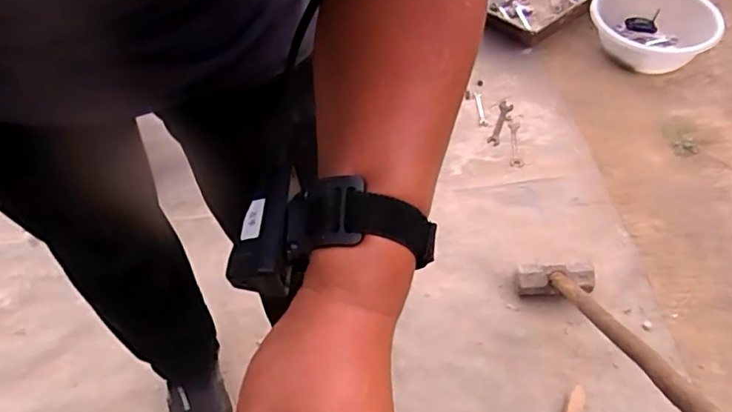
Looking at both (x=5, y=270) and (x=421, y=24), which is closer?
(x=421, y=24)

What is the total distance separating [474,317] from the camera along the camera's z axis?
3.485 ft

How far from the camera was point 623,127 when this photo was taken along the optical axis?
1.42 meters

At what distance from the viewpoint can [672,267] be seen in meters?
1.04

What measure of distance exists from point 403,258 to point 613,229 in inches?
39.91

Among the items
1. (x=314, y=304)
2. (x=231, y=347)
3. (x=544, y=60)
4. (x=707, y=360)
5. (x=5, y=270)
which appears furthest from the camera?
(x=544, y=60)

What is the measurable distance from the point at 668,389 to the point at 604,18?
1.38 m

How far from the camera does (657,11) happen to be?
1627 mm

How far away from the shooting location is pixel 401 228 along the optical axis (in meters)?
0.28

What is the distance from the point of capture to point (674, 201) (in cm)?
121.2

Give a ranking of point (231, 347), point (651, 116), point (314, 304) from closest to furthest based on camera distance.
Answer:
point (314, 304)
point (231, 347)
point (651, 116)

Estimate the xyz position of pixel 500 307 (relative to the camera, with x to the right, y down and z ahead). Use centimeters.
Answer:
(27.1, 20.5, 109.7)

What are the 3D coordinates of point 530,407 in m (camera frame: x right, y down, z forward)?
(0.289, 0.354, 0.941)

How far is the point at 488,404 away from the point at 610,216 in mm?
510

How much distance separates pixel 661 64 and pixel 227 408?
137.5cm

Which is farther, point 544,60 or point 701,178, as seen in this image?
point 544,60

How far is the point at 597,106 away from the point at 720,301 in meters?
0.65

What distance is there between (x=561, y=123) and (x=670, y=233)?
40.4 cm

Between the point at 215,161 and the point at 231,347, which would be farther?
the point at 231,347

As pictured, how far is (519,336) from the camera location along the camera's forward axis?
1.05 meters

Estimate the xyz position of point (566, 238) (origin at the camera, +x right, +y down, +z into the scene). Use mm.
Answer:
(424, 68, 1146)

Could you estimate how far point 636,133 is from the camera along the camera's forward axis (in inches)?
55.18

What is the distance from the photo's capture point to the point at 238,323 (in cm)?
111.3
